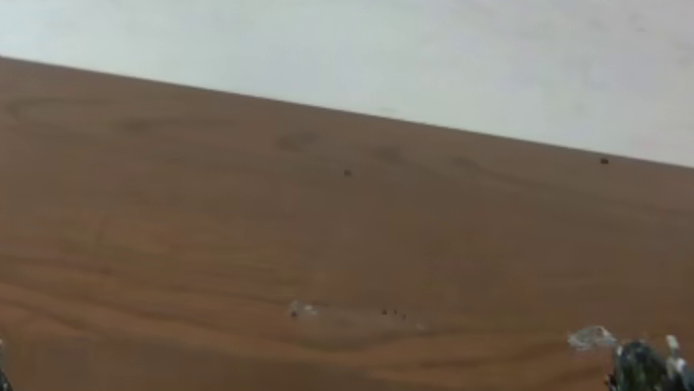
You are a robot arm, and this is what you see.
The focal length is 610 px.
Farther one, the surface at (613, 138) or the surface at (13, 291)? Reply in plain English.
Between the surface at (613, 138) and the surface at (13, 291), the greater distance from the camera belongs to the surface at (613, 138).
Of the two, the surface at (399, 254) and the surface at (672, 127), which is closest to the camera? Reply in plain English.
Of the surface at (399, 254) and the surface at (672, 127), the lower depth value goes to the surface at (399, 254).
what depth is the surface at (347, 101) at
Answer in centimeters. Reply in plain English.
Along the camera's viewing axis, the surface at (347, 101) is 60.4 centimeters out.
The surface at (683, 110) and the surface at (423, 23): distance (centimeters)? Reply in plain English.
Going straight from the surface at (683, 110) to the surface at (423, 23) covers 28.2 centimeters.
